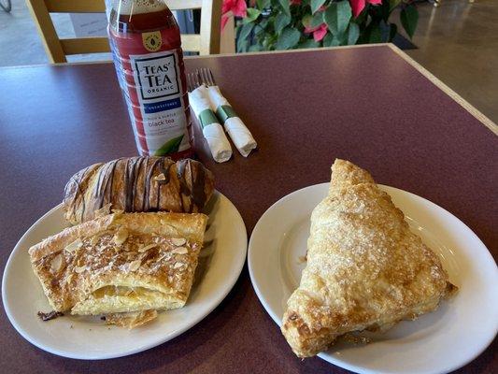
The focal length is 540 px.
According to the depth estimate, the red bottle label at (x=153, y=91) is 0.493 m from the camera.
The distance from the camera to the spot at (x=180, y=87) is 0.506 m.
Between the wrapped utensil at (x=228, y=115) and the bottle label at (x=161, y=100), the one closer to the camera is the bottle label.
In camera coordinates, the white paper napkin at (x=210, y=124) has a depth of 0.601 m.
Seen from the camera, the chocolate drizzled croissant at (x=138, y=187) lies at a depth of 0.467 m.
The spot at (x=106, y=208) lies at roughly 0.456 m from the camera.
